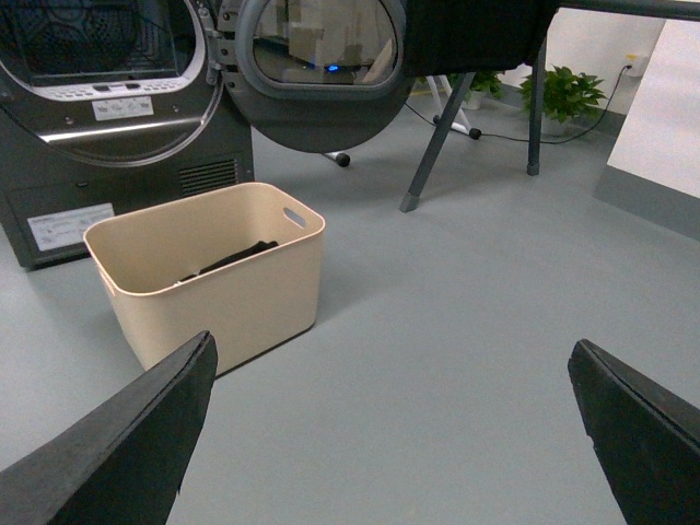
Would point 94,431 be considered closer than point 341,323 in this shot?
Yes

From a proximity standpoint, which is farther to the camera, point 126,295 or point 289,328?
point 289,328

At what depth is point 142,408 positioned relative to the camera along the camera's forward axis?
72mm

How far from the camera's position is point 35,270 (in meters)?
1.03

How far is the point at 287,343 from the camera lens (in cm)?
86.4

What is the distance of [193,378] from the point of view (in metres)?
0.09

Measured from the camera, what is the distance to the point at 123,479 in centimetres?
6.7

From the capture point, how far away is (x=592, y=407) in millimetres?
90

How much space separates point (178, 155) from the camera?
3.572 ft

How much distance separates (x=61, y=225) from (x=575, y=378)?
3.854ft

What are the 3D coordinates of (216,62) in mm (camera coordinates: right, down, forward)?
(-319, -493, 1038)

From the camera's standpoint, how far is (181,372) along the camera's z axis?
82mm

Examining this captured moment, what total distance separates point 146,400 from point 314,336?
2.700ft

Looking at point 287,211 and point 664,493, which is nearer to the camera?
point 664,493

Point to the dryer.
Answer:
(109, 163)

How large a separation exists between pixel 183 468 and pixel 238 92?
1099mm

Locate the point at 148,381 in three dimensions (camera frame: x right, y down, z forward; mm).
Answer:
(-37, 20, 79)

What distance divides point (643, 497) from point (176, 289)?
25.30 inches
